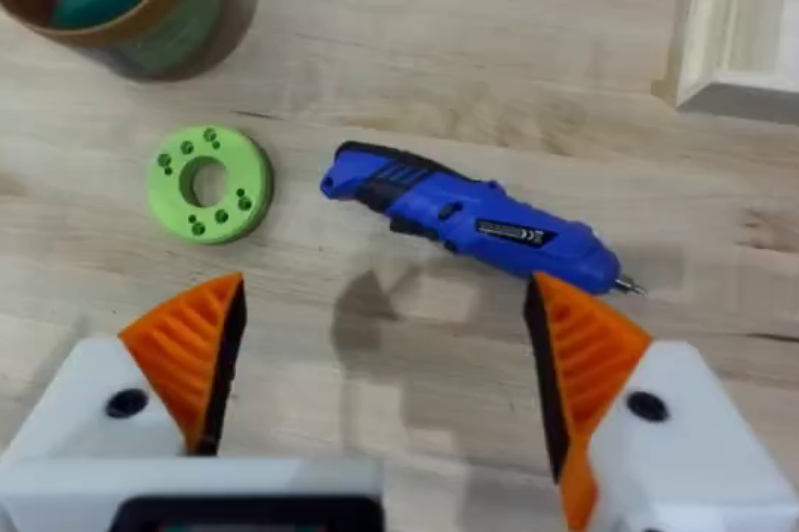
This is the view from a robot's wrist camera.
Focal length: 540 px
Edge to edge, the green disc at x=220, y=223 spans 3.5 inches.
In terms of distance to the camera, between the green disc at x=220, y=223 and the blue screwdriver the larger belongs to the green disc.
